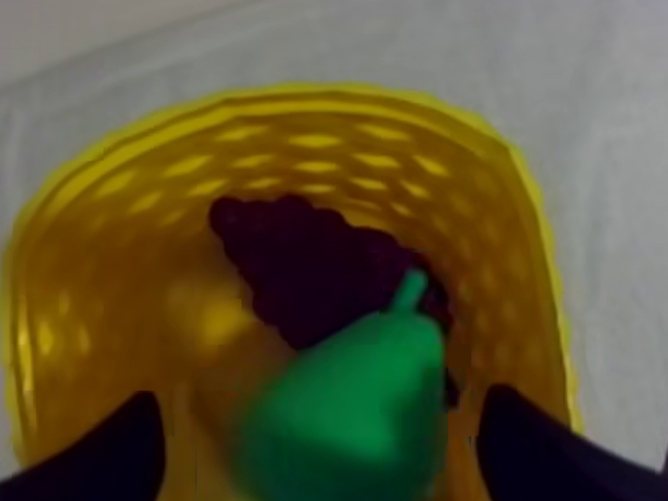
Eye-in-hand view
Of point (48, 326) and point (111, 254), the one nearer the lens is point (48, 326).
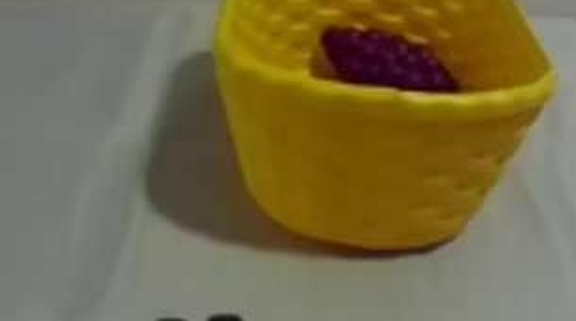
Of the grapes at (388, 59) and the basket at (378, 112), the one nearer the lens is the basket.
